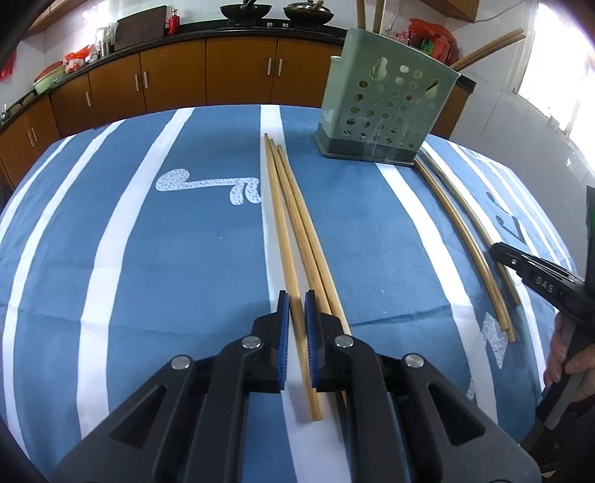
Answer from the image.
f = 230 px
closest to cam between the point at (x=205, y=255) and the point at (x=374, y=236)? Answer: the point at (x=205, y=255)
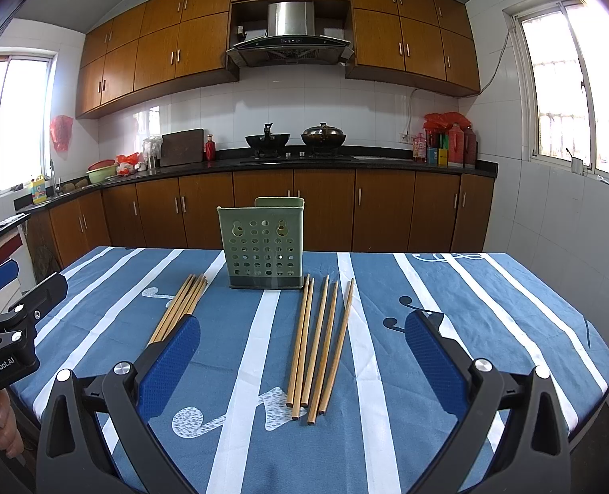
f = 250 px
closest to cam between the point at (x=272, y=81) and the point at (x=354, y=314)? Answer: the point at (x=354, y=314)
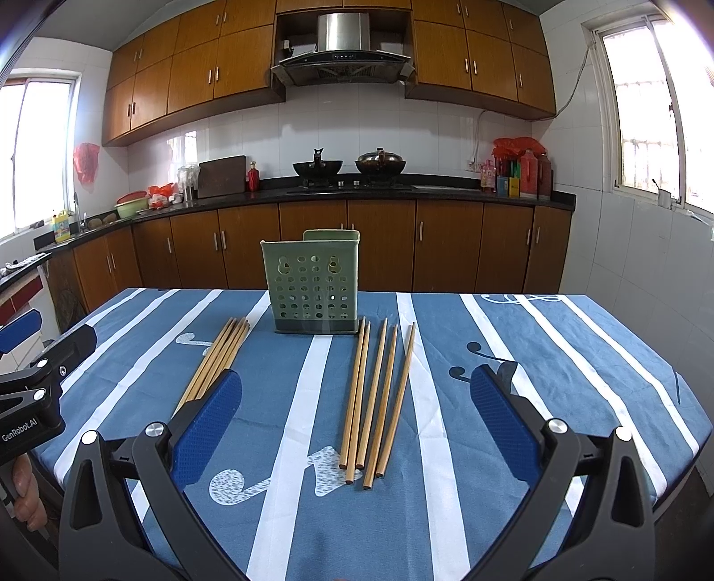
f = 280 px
closest to cam between the point at (x=265, y=61) and the point at (x=331, y=448)? Answer: the point at (x=331, y=448)
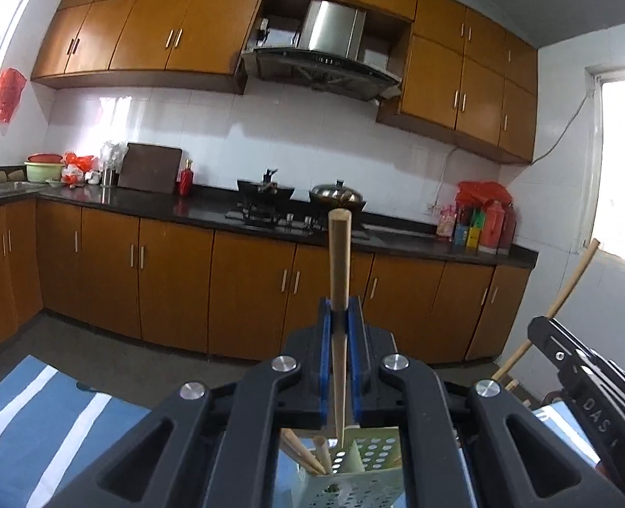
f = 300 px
closest to cam between the point at (x=422, y=280) and the point at (x=366, y=376)? Answer: the point at (x=366, y=376)
